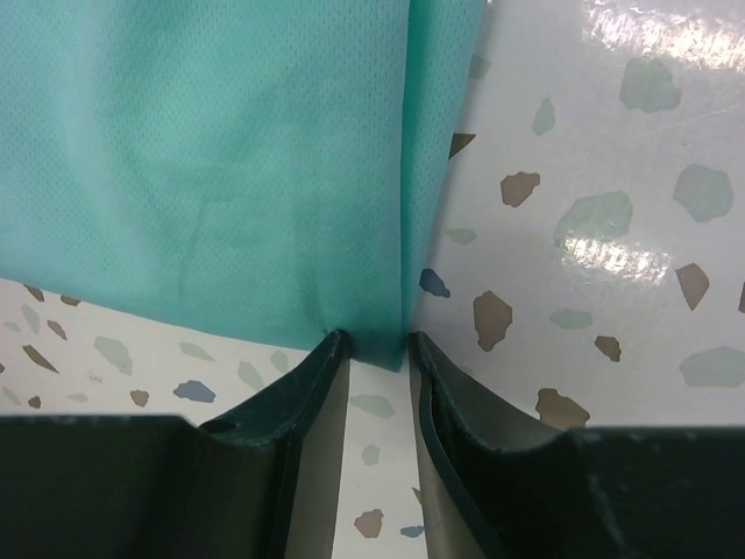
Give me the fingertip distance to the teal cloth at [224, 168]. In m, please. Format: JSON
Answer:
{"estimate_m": 0.070}
